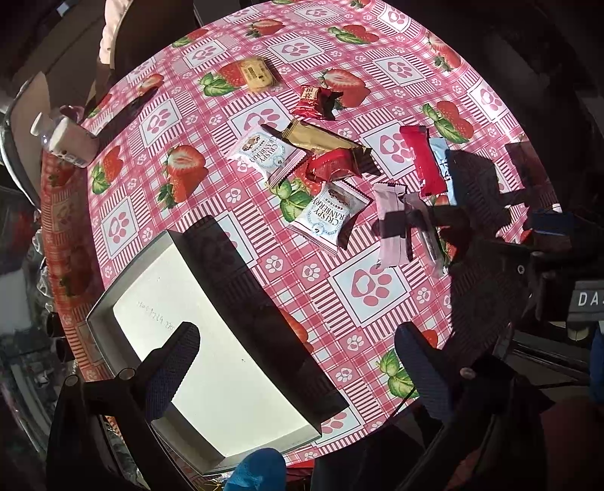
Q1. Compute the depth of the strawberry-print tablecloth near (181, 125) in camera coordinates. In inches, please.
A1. 11.4 inches

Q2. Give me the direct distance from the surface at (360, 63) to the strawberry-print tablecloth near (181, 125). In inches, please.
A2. 12.3 inches

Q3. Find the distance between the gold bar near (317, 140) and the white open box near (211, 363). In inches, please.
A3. 12.0 inches

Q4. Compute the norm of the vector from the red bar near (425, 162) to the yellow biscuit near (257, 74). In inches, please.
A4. 11.0 inches

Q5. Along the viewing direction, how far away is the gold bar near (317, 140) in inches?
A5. 10.2 inches

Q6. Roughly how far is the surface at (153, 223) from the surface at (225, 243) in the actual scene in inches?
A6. 4.7 inches

